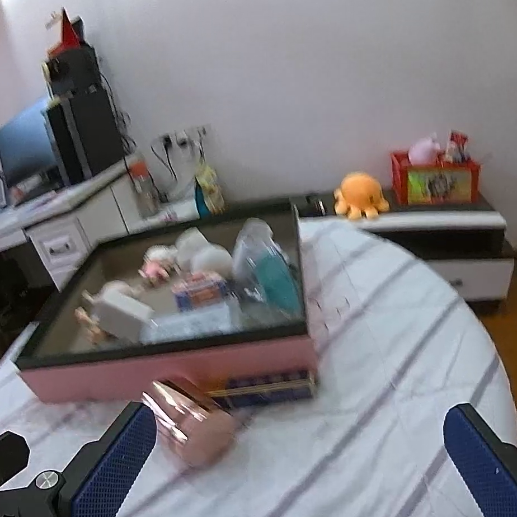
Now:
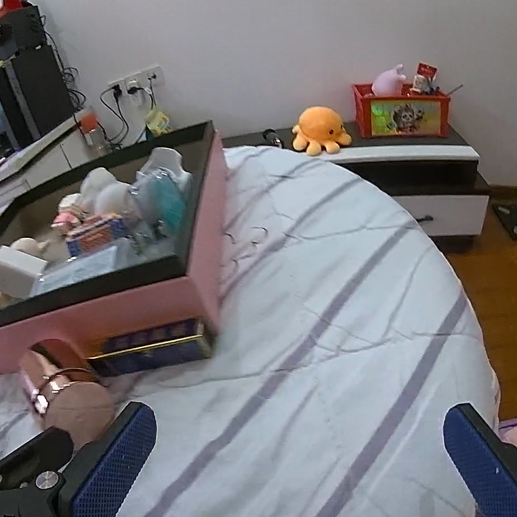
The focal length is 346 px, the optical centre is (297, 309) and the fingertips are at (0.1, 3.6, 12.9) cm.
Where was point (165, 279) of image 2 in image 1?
[283, 337]
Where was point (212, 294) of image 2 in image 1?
[315, 351]
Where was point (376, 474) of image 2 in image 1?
[442, 476]
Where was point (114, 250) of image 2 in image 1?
[227, 308]
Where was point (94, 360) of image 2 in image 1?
[217, 396]
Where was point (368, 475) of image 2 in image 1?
[437, 477]
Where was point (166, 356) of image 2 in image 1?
[280, 396]
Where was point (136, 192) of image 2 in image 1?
[252, 263]
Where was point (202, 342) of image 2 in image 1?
[312, 386]
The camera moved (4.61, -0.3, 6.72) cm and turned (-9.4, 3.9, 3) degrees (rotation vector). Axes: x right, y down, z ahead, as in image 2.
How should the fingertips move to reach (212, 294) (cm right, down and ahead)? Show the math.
Match in image 1: (315, 351)
Lens distortion: small
Without the rotation = (315, 351) rotated by (9.4, -3.9, -3) degrees = (292, 294)
Parallax in x = 292 - 212 = 80 px
Pixels from centre = 292 - 297 = -5 px
Depth = (focal length * move right - pixels from centre * move ahead) / parallax = (346 * 4.61 - (-5) * 6.72) / 80 = (1595.06 - (-33.6)) / 80 = 1628.66 / 80 = 20.4 cm
Right of the camera = (x - centre x) * depth / focal length = (212 - 297) * 20.4 / 346 = -5.0 cm
Down from the camera = (y - centre y) * depth / focal length = (294 - 309) * 20.4 / 346 = -0.9 cm
From the fingertips = (right, down, depth) - fingertips = (-5.0, -0.9, 20.4) - (0.1, 3.6, 12.9) = (-5.1, -4.5, 7.5) cm
Would the fingertips close on that exact spot? no
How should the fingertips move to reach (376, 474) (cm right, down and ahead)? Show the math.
Match in image 1: (442, 476)
Lens distortion: too large to triangulate
Depth: about 12.9 cm
Right of the camera: about 3.3 cm
Down from the camera: about 6.9 cm
From the fingertips = (right, down, depth) - fingertips = (3.3, 6.9, 12.9) - (0.1, 3.6, 12.9) = (3.2, 3.3, 0.0) cm
Would the fingertips close on that exact spot? no
